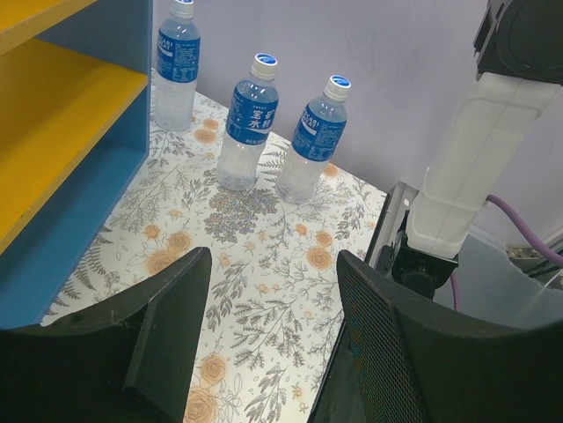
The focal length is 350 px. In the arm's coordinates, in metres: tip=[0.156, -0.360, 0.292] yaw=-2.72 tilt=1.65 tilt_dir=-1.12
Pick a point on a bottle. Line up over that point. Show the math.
Bottle: pixel (251, 116)
Where the gripper would land: (192, 420)
Offset right in the picture ≈ 0.003 m
Offset up in the picture ≈ 0.319 m
Picture right, in the arm's axes = (cos(yaw), sin(yaw)) = (cos(-2.72), sin(-2.72)) = (-0.912, -0.409)
Picture up, in the arm's axes = (-sin(yaw), cos(yaw)) = (0.409, -0.912)
Move = offset right × picture right + offset up × picture up = 0.003 × (-0.912, -0.409) + 0.319 × (0.409, -0.912) = (0.128, -0.292) m
Goal = tip + move = (0.156, -0.360) + (0.128, -0.292) = (0.284, -0.652) m
Distance to move = √(0.128² + (-0.292)²) = 0.319 m
Lined up before the move (within 0.02 m)? 0.319 ≥ 0.02, so no
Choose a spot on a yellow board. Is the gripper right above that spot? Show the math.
Yellow board: pixel (63, 97)
Where the gripper would land: (192, 420)
Offset right in the picture ≈ -0.205 m
Offset up in the picture ≈ 0.260 m
Picture right, in the arm's axes = (cos(yaw), sin(yaw)) = (cos(-2.72), sin(-2.72)) = (-0.912, -0.409)
Picture up, in the arm's axes = (-sin(yaw), cos(yaw)) = (0.409, -0.912)
Move = offset right × picture right + offset up × picture up = -0.205 × (-0.912, -0.409) + 0.260 × (0.409, -0.912) = (0.293, -0.153) m
Goal = tip + move = (0.156, -0.360) + (0.293, -0.153) = (0.449, -0.513) m
Distance to move = √(0.293² + (-0.153)²) = 0.331 m
Lined up (within 0.02 m)? 0.331 ≥ 0.02, so no
